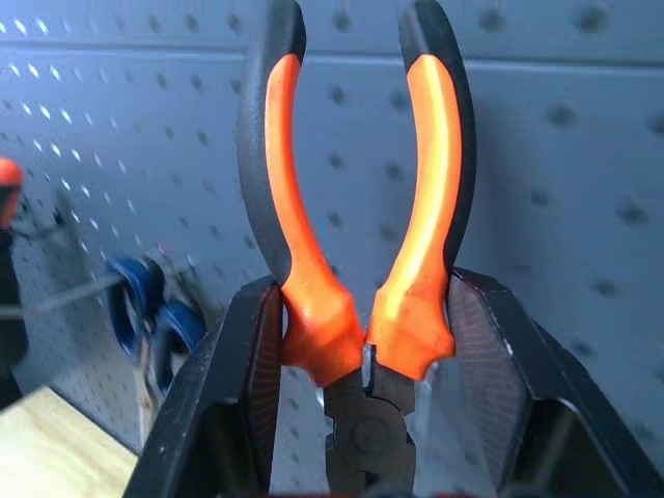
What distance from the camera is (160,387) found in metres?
0.226

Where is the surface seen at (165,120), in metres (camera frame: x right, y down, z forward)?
(-0.077, -0.062, 0.196)

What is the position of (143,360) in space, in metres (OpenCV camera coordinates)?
(-0.101, 0.062, 0.226)

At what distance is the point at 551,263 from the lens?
13.0 cm

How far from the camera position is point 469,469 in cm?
18.2

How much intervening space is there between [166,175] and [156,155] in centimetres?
1.2

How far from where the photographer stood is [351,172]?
0.154 m

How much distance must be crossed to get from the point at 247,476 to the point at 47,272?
36.3 cm

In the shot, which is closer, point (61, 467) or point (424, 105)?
point (424, 105)

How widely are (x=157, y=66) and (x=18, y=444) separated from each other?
0.432m

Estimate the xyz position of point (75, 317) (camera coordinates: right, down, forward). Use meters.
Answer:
(-0.216, 0.059, 0.349)

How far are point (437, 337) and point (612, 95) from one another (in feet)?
0.260

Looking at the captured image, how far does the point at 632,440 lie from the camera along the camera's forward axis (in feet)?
0.189

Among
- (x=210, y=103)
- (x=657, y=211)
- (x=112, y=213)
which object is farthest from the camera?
(x=112, y=213)

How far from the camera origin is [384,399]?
88 millimetres

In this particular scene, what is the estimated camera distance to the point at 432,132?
0.087m

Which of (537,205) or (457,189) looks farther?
(537,205)

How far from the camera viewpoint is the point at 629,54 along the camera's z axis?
100 millimetres

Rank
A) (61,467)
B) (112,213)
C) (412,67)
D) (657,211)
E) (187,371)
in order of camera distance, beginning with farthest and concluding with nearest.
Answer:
(61,467) > (112,213) > (657,211) > (412,67) > (187,371)

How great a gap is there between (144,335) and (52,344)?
0.278 m

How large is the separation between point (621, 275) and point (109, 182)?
253 mm

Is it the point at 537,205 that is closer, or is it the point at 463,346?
the point at 463,346

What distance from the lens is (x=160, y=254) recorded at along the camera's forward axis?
23.9cm
